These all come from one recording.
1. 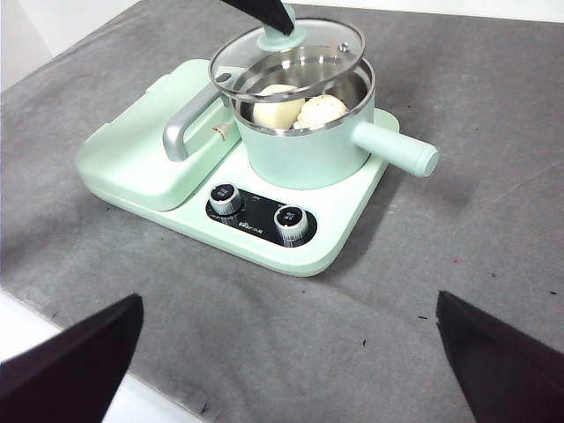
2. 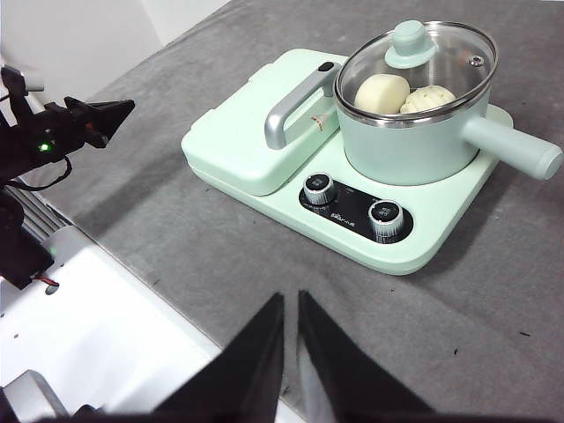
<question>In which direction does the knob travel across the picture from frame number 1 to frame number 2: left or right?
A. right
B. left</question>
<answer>A</answer>
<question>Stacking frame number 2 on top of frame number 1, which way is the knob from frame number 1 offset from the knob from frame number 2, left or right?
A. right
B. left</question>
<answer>B</answer>
